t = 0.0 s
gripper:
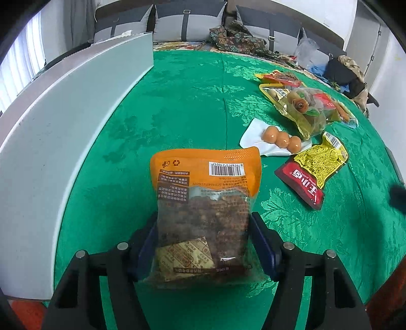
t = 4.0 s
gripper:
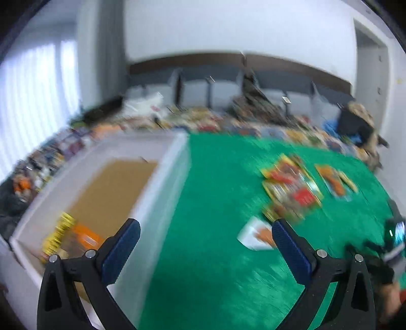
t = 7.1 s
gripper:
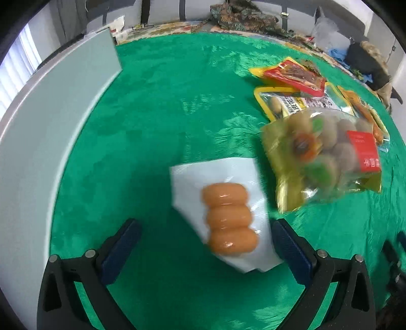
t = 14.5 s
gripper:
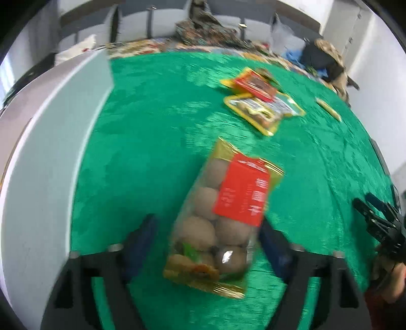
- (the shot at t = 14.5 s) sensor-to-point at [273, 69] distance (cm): 41
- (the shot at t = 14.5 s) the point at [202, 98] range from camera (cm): 25
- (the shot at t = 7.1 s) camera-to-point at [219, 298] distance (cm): 9
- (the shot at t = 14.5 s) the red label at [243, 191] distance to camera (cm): 11
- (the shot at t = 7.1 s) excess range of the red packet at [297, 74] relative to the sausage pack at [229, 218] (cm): 6
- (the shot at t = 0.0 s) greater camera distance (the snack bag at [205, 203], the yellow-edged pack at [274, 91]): yellow-edged pack
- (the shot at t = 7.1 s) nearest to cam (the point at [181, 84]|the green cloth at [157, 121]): green cloth at [157, 121]
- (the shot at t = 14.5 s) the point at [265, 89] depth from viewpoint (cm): 25
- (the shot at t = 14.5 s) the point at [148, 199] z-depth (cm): 15
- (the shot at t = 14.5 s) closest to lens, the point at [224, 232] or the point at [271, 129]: point at [224, 232]
